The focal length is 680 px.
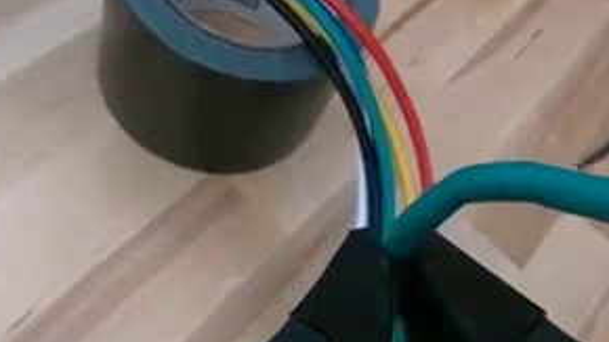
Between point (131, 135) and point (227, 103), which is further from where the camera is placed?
point (131, 135)

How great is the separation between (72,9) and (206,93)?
108 millimetres

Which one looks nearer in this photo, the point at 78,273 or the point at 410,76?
the point at 78,273

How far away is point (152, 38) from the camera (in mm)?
233

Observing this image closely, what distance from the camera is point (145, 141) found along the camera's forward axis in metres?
0.287

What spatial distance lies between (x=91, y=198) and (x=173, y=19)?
3.35 inches

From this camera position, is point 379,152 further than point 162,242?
No

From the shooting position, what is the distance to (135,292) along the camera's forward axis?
0.863 ft

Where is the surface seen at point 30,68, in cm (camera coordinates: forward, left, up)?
(29.1, 11.7, 4.4)

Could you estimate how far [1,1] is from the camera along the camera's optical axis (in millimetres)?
301

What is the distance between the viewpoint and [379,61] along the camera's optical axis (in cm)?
23.8

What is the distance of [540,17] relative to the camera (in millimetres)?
411

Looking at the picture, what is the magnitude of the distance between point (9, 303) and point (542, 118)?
0.280 metres

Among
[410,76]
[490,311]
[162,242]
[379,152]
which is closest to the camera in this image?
[490,311]

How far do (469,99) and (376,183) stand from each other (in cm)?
13.8

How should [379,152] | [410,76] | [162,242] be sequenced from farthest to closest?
[410,76], [162,242], [379,152]

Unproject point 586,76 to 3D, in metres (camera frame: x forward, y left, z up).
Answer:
(0.400, -0.168, 0.057)

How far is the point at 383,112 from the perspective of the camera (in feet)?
0.791

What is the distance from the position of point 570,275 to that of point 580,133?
0.090 m

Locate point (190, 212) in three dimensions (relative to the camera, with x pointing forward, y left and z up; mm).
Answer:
(284, 47, -17)

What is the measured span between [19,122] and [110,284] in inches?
3.07

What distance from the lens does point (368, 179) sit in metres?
0.247

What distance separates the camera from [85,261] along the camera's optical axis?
0.262 m
